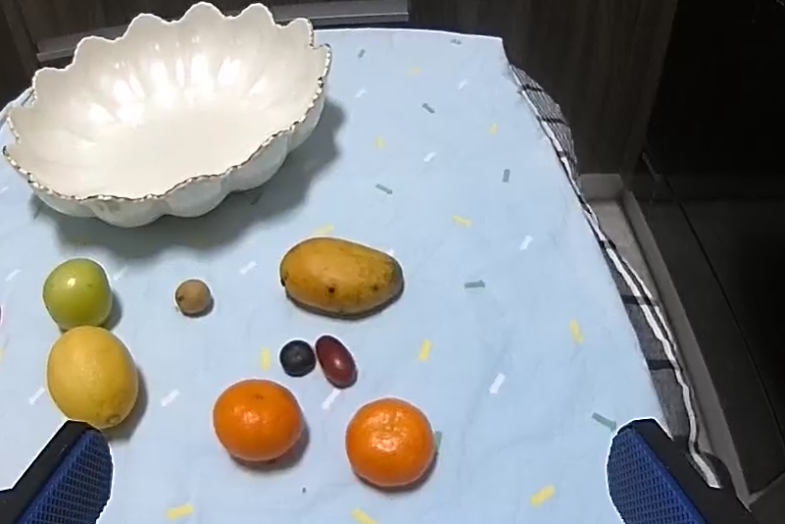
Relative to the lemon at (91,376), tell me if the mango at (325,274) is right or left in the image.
Right

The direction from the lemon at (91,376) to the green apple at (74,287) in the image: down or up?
Up

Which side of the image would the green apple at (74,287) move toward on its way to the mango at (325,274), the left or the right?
Right

